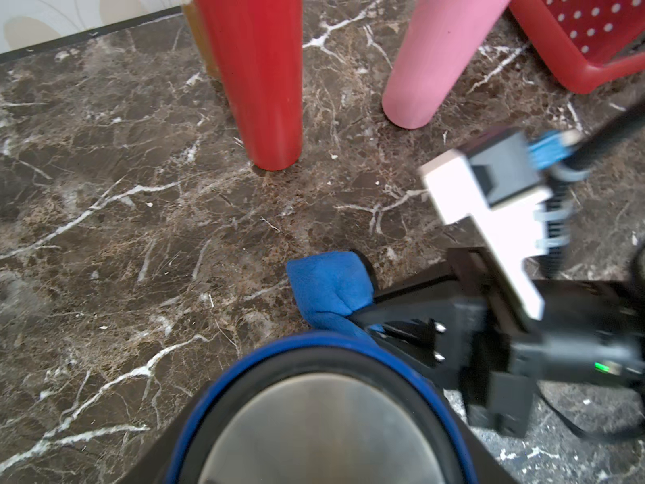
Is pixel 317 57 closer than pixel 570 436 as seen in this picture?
No

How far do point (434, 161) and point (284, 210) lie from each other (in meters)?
0.180

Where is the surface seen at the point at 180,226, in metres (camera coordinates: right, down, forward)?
(-0.150, -0.015, 0.283)

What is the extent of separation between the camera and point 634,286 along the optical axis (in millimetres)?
150

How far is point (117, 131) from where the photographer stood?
0.983 ft

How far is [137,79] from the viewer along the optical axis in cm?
31.5

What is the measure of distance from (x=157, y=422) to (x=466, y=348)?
268 mm

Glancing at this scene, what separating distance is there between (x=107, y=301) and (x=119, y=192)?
4.23 inches

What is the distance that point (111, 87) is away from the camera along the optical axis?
310 mm

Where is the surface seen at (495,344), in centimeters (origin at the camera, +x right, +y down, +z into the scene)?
(9.3, 5.1, 14.8)

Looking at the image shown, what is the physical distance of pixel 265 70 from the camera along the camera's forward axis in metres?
0.178

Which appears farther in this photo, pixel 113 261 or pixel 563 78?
pixel 563 78

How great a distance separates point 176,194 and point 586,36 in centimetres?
48.0

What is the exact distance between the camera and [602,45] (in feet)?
0.979

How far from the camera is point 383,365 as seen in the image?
69 millimetres

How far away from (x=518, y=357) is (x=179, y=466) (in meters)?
0.142

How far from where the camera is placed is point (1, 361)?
0.244 meters

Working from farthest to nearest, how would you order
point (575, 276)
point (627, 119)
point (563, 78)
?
point (563, 78)
point (575, 276)
point (627, 119)

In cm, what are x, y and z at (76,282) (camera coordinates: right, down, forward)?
(-24.6, 3.8, 26.3)

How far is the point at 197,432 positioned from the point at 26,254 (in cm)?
34.0

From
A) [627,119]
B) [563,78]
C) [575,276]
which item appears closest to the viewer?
[627,119]

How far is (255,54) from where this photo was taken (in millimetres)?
165

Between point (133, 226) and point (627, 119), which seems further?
point (133, 226)
